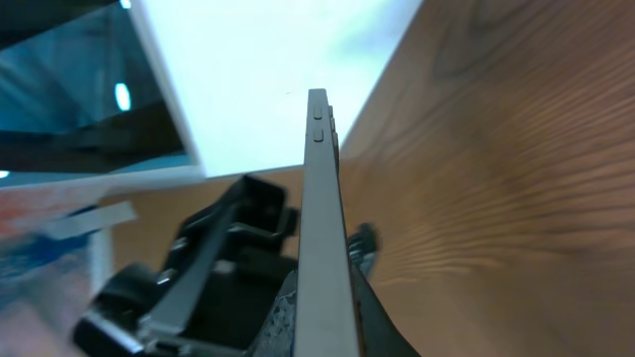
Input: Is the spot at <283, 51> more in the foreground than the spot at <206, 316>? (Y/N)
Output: N
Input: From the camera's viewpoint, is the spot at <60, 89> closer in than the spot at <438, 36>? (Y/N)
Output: N
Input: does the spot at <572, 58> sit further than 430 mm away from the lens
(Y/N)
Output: N
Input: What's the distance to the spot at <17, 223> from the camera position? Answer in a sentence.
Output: The estimated depth of the spot at <17, 223> from the camera is 754 mm.
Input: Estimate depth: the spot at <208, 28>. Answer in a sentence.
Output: The spot at <208, 28> is at a depth of 433 mm.
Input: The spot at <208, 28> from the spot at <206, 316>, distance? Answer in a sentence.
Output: The distance from the spot at <208, 28> to the spot at <206, 316> is 386 mm.
